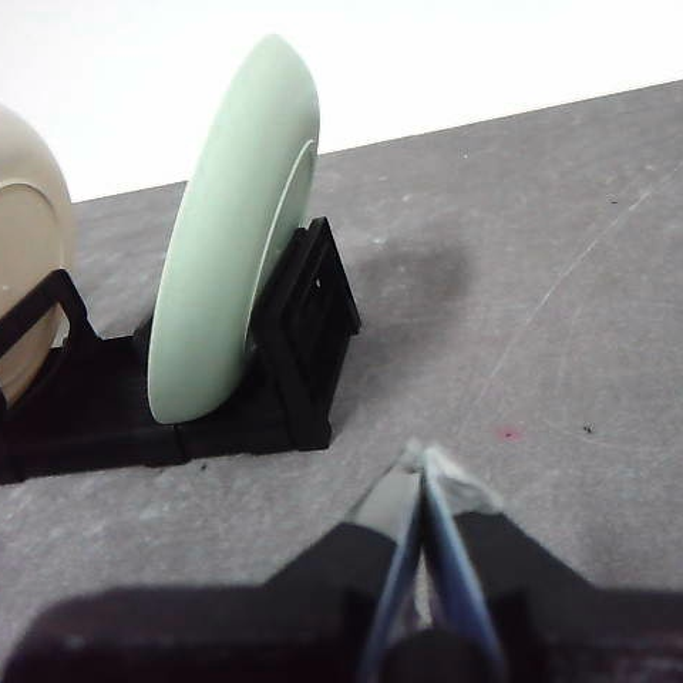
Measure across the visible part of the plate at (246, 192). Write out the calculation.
True size ≈ 17.7 cm
Opposite edges: (160, 422), (301, 58)
Size in pixels = √((301 − 160)² + (422 − 58)²) = 390 px
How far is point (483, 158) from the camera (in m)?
0.630
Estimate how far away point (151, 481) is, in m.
0.334
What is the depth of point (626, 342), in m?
0.345
